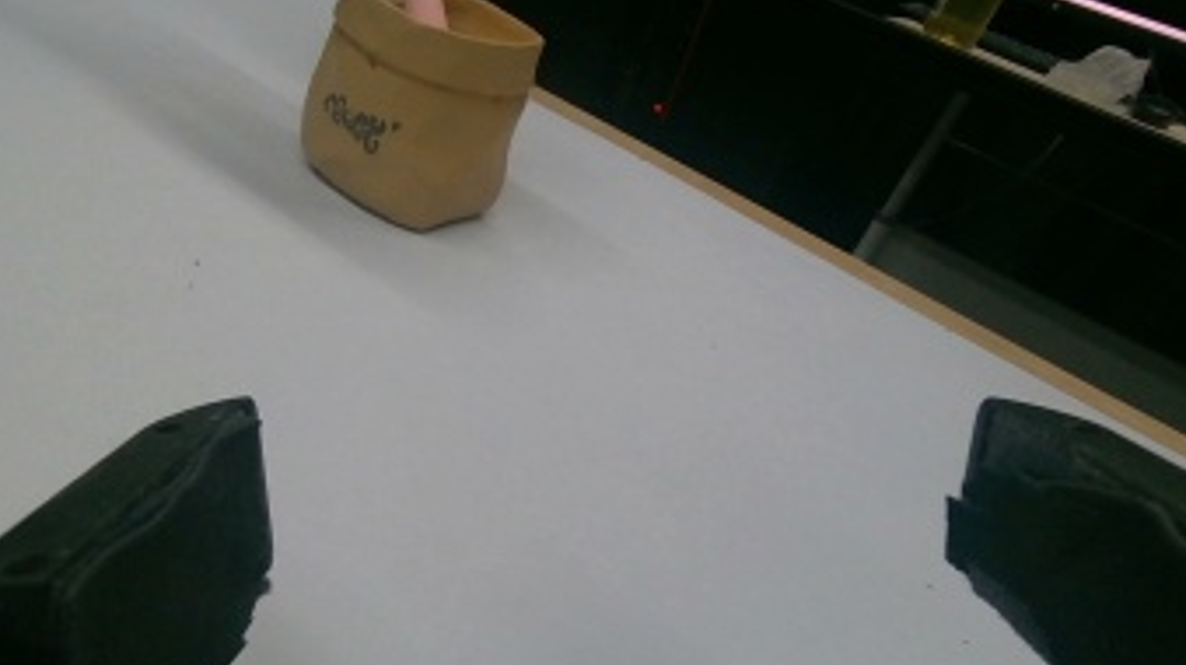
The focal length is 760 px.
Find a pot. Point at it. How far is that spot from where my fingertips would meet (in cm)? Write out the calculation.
Where the fingertips would meet: at (607, 422), depth ≈ 11.2 cm
Pot: at (414, 106), depth ≈ 27.1 cm
Forward = object depth - fingertip depth = 27.1 - 11.2 = 15.9 cm
Right of the fingertips ≈ -5.6 cm
Down from the fingertips ≈ -10.3 cm
Straight-line distance = sqrt(forward^2 + right^2 + down^2) = sqrt(15.9^2 + (-5.6)^2 + (-10.3)^2) = 19.8 cm
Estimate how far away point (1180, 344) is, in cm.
141.0
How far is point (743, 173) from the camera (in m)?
1.70
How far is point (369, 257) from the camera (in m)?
0.27
